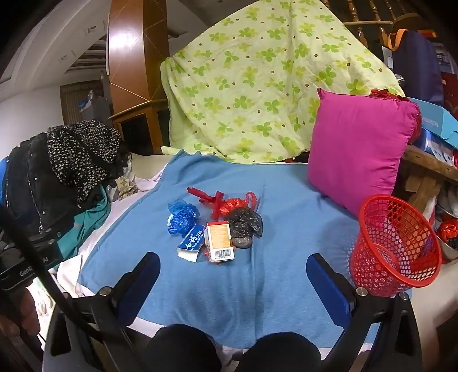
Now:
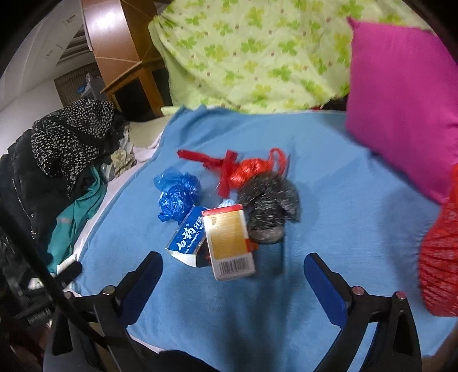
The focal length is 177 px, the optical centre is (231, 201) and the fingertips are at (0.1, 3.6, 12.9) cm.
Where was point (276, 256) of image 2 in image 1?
[246, 255]
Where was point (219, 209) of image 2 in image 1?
[215, 223]
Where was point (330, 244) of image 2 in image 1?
[281, 251]
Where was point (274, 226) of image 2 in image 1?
[246, 236]
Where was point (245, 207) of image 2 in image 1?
[229, 225]
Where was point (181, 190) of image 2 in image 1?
[187, 213]
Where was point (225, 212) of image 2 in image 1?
[219, 224]
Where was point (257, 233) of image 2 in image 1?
[235, 239]
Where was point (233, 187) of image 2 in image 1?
[221, 215]
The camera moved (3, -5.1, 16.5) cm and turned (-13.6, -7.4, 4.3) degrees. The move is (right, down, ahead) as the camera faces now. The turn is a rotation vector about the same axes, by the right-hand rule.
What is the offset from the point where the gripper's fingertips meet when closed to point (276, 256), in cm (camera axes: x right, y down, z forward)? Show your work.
Same point in image 1: (246, 255)
Lens distortion: small
Corrected for the turn = (246, 255) rotated by (13.6, 7.4, -4.3) degrees = (271, 210)
Shift in y = 210 - 256 = -46 px
Pixels from centre = 210 - 201 = 9 px
Depth = (focal length × move down - pixels from centre × move ahead) / shift = (177 × (-5.1) - 9 × 16.5) / (-46) = (-902.7 - 148.5) / (-46) = -1051.2 / (-46) = 22.9 cm
Right of the camera ≈ 6.1 cm
Down from the camera ≈ 7.5 cm
Offset = (right, down, depth) - fingertips = (6.1, 7.5, 22.9) - (0.1, 3.6, 12.9) = (6.0, 3.9, 10.0) cm
Would the fingertips close on that exact spot? no
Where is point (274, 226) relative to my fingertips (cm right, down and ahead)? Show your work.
Same point in image 1: (246, 236)
Lens distortion: small
Corrected for the turn = (246, 236) rotated by (13.6, 7.4, -4.3) degrees = (270, 192)
Shift in y = 192 - 226 = -34 px
Pixels from centre = 192 - 201 = -9 px
Depth = (focal length × move down - pixels from centre × move ahead) / shift = (177 × (-5.1) - (-9) × 16.5) / (-34) = (-902.7 - (-148.5)) / (-34) = -754.2 / (-34) = 22.2 cm
Right of the camera ≈ 5.6 cm
Down from the camera ≈ 3.2 cm
Offset = (right, down, depth) - fingertips = (5.6, 3.2, 22.2) - (0.1, 3.6, 12.9) = (5.5, -0.4, 9.3) cm
Would the fingertips close on that exact spot? no
